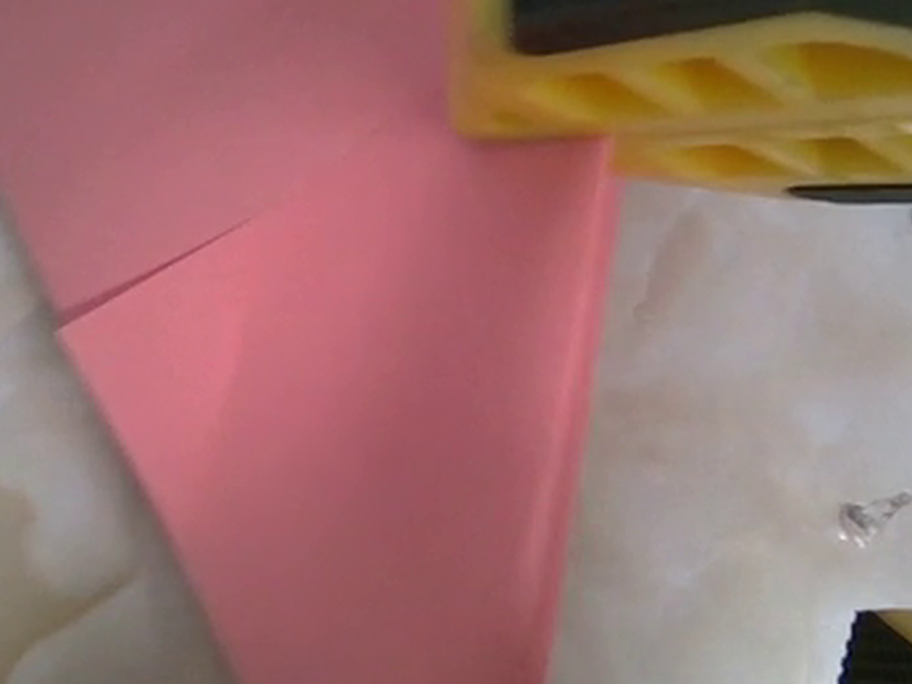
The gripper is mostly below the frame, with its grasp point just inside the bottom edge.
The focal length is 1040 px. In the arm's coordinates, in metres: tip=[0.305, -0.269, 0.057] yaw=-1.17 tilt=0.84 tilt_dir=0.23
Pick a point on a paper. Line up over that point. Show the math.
Paper: at (335, 432)
Going straight down, the gripper lands at: (340, 662)
Offset right in the picture ≈ -0.002 m
Offset up in the picture ≈ 0.029 m
Picture right, in the arm's axes = (cos(yaw), sin(yaw)) = (cos(-1.17), sin(-1.17)) = (0.390, -0.921)
Picture up, in the arm's axes = (-sin(yaw), cos(yaw)) = (0.921, 0.390)
Move = offset right * picture right + offset up * picture up = -0.002 * (0.390, -0.921) + 0.029 * (0.921, 0.390) = (0.026, 0.013) m
New position = tip + move = (0.305, -0.269) + (0.026, 0.013) = (0.331, -0.256) m
Distance to move = sqrt(0.026^2 + 0.013^2) = 0.029 m
Lined up already (within 0.02 m)? 0.029 >= 0.02, so no
